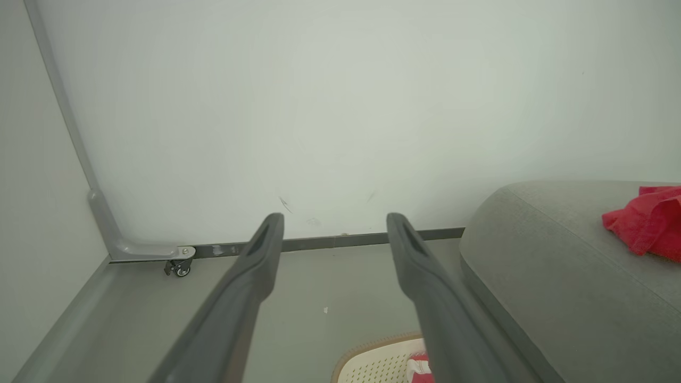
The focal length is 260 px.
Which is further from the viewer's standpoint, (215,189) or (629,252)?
(215,189)

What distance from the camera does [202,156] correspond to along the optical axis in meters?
0.600

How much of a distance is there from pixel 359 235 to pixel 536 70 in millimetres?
667

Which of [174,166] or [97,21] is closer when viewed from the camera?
[97,21]

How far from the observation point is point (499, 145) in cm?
76.4

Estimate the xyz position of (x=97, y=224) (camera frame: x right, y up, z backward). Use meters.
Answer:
(-0.553, -0.094, -0.565)

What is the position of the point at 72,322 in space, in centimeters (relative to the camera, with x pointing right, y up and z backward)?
(-55.8, -29.1, -50.0)

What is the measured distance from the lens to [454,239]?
905 millimetres

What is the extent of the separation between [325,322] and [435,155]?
52.1 centimetres

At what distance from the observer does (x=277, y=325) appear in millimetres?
576

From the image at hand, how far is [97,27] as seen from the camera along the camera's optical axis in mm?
447

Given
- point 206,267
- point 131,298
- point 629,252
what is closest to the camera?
point 629,252

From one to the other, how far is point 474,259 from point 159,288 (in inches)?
30.75

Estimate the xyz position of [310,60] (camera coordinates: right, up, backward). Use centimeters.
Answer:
(-6.5, 26.1, -55.4)

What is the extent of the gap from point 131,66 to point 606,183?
106.3cm

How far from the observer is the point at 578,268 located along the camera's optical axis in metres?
0.418

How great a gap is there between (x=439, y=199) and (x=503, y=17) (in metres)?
0.502

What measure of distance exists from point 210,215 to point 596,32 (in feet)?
3.676

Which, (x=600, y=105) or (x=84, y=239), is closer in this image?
(x=84, y=239)

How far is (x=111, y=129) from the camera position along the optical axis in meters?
0.530

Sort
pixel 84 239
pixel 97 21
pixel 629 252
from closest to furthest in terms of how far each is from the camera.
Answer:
1. pixel 629 252
2. pixel 97 21
3. pixel 84 239

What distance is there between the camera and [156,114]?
1.764ft

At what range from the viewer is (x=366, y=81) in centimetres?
59.7
